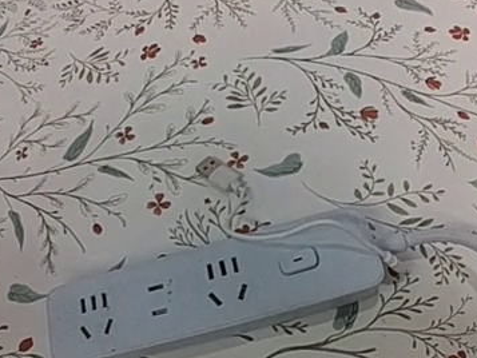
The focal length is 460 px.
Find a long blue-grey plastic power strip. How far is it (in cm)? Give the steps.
Location: (183, 299)
Edge pixels: (202, 248), (224, 335)
Span in the image = √((224 - 202)² + (335 - 248)²) = 90 px
Actual span ≈ 4.4 cm
Depth = focal length × actual span / span in the image = 460 × 4.4 / 90 = 22.5 cm
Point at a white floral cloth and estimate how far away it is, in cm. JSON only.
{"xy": [424, 68], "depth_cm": 28.9}
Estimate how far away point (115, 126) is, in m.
0.30
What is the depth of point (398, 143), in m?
0.27
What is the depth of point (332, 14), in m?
0.32
